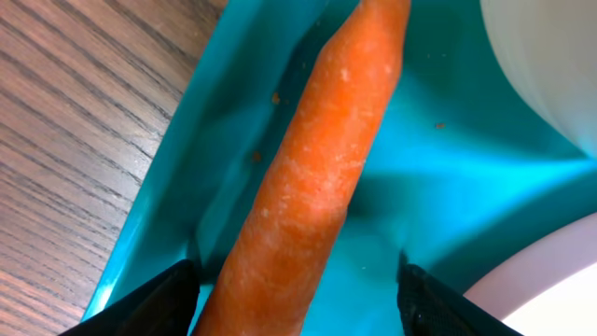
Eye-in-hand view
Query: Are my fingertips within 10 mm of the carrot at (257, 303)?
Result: no
